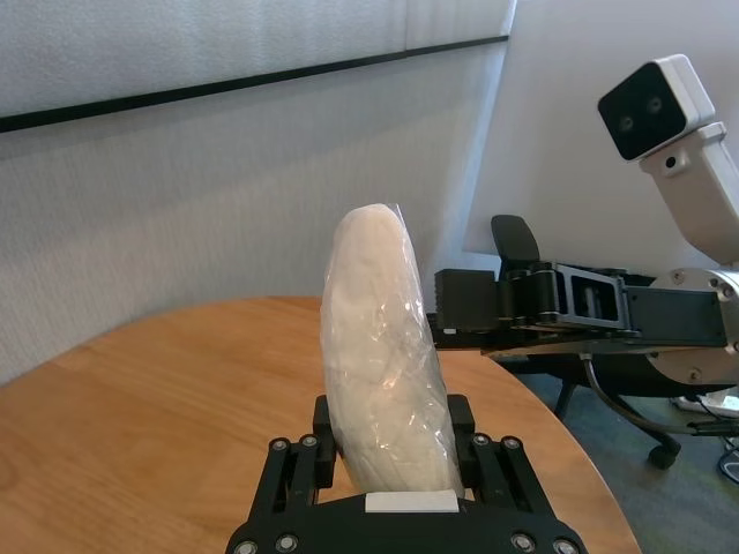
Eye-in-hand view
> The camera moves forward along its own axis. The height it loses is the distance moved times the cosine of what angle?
57°
